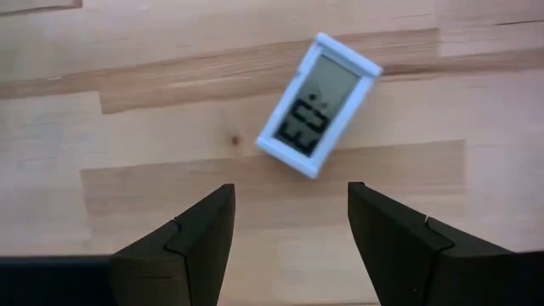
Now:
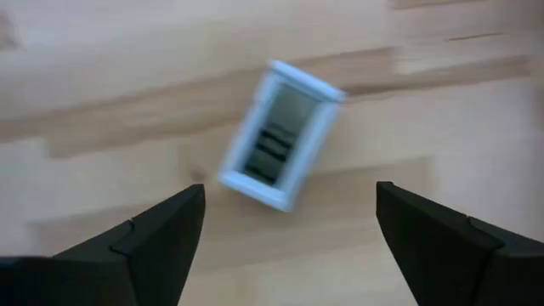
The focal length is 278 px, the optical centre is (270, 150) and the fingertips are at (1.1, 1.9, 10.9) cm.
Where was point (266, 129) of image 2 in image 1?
[305, 100]
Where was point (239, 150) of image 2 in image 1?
[277, 118]
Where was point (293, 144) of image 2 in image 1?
[330, 116]
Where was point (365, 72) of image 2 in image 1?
[407, 52]
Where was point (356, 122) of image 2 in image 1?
[392, 101]
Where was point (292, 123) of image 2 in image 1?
[331, 96]
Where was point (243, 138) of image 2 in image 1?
[282, 107]
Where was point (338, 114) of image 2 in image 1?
[375, 90]
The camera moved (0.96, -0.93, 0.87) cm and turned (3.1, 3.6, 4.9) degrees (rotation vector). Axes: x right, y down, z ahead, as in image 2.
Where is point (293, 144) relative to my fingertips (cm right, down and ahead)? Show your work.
In image 1: (330, 116)
Lens distortion: small
Without the rotation = (330, 116) rotated by (-3.1, -3.6, -4.9) degrees = (309, 127)
Disparity in y = 127 - 144 = -17 px
Pixels from centre = 127 - 150 = -23 px
Depth = (focal length * move down - pixels from centre * move ahead) / disparity = (278 * (-0.93) - (-23) * 0.87) / (-17) = (-258.54 - (-20.01)) / (-17) = -238.53 / (-17) = 14.0 cm
Right of the camera = (x - centre x) * depth / focal length = (293 - 270) * 14.0 / 278 = 1.2 cm
Down from the camera = (y - centre y) * depth / focal length = (144 - 150) * 14.0 / 278 = -0.3 cm
From the fingertips = (right, down, depth) - fingertips = (1.2, -0.3, 14.0) - (1.1, 1.9, 10.9) = (0.1, -2.2, 3.1) cm
Would closing now pinch that exact spot? no
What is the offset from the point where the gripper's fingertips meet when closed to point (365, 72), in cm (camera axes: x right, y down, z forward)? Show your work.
In image 1: (407, 52)
Lens distortion: small, but the shift is too small to rely on once the turn is undone
Estimated depth: about 14.9 cm
Right of the camera = (x - centre x) * depth / focal length = (365 - 270) * 14.9 / 278 = 5.1 cm
Down from the camera = (y - centre y) * depth / focal length = (72 - 150) * 14.9 / 278 = -4.2 cm
From the fingertips = (right, down, depth) - fingertips = (5.1, -4.2, 14.9) - (1.1, 1.9, 10.9) = (4.0, -6.1, 4.0) cm
Would closing now pinch that exact spot? no
